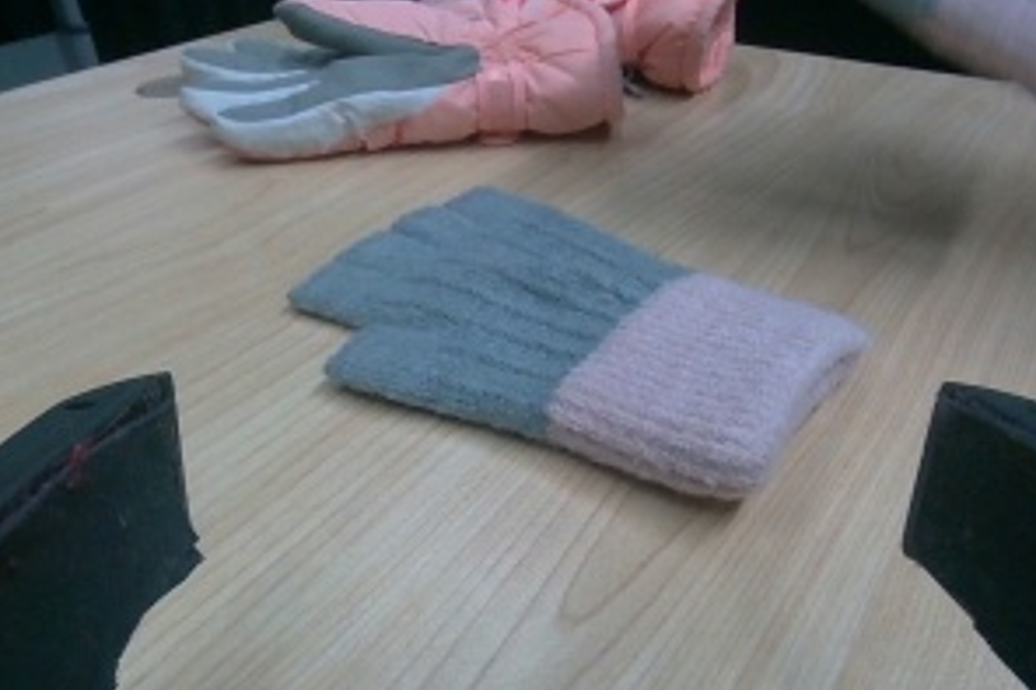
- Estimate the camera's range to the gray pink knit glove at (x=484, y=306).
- about 0.226 m
